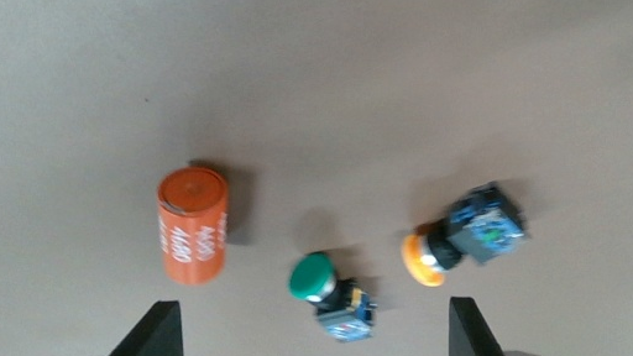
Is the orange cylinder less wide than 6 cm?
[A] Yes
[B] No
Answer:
A
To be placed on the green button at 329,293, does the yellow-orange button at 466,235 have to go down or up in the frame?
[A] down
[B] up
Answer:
A
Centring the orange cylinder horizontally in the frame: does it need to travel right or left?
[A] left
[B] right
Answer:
B
